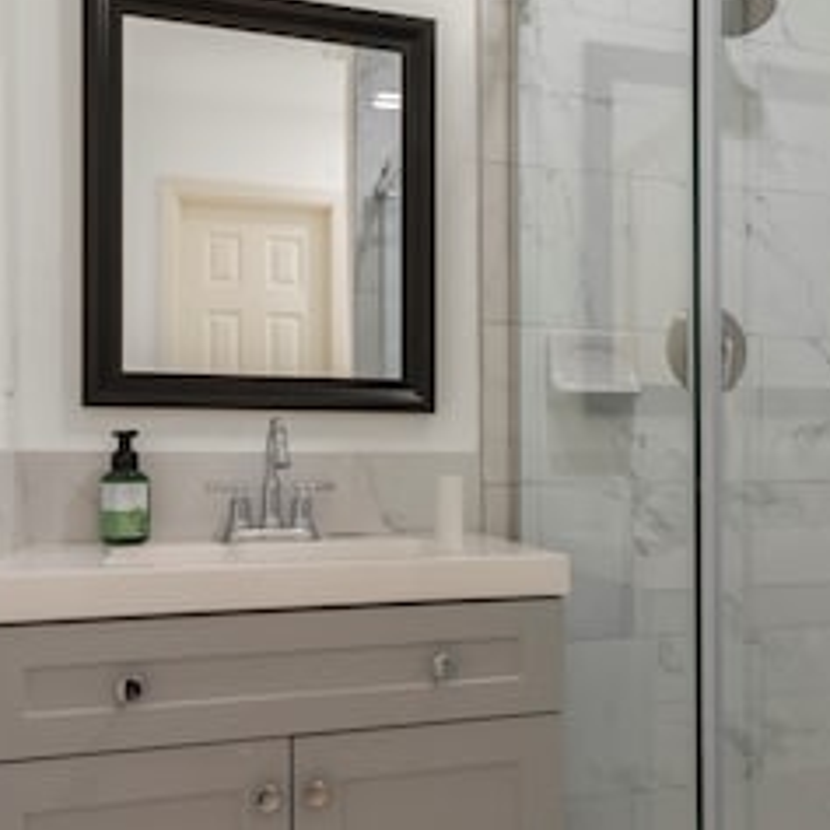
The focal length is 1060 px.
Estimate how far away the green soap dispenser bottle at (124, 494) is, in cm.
175.9
